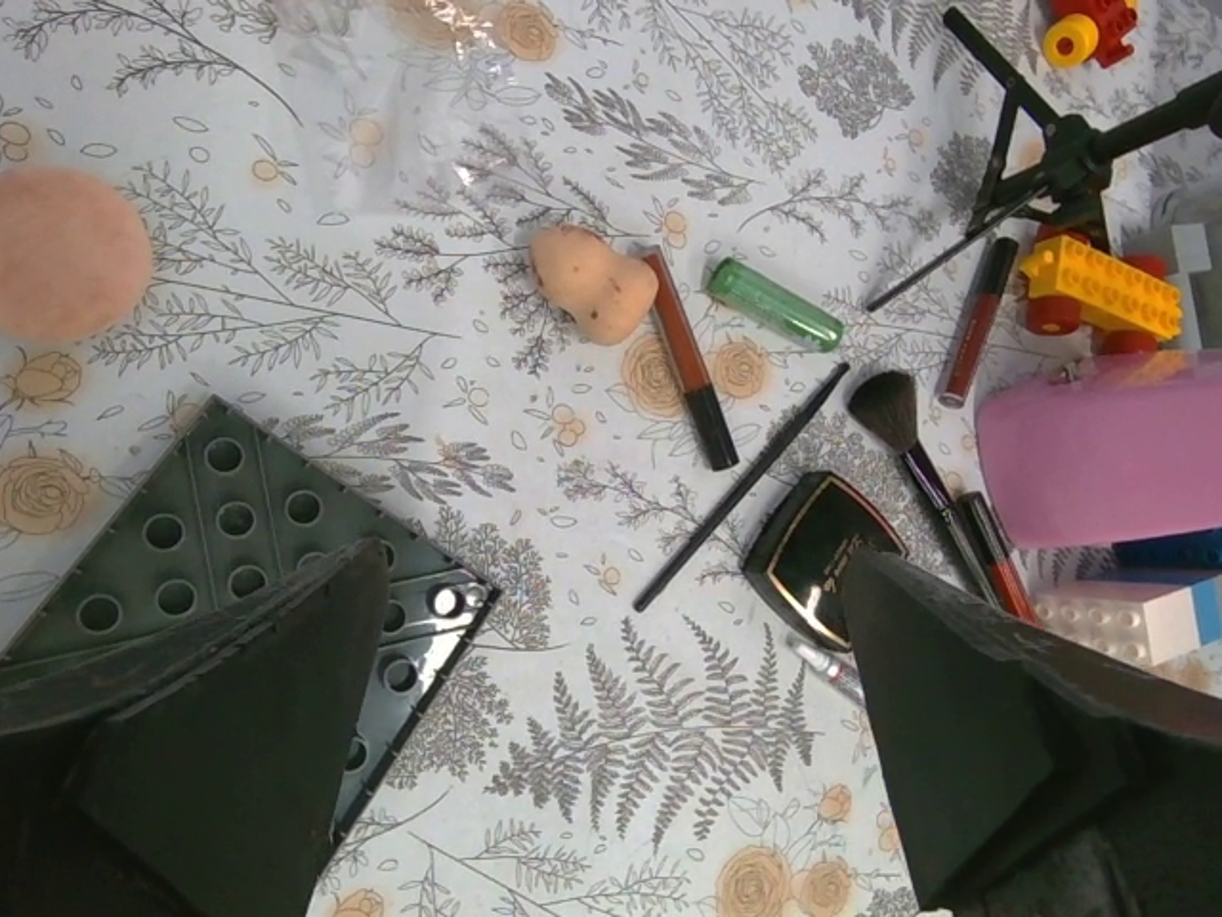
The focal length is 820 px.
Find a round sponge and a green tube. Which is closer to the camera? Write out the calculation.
Round sponge: at (46, 239), depth ≈ 27.3 cm
Green tube: at (737, 285), depth ≈ 37.1 cm
Depths: 27.3 < 37.1
Answer: round sponge
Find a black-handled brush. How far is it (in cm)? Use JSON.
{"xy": [883, 409], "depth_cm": 40.4}
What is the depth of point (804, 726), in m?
0.387
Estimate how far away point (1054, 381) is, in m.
0.430
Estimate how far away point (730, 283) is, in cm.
37.1
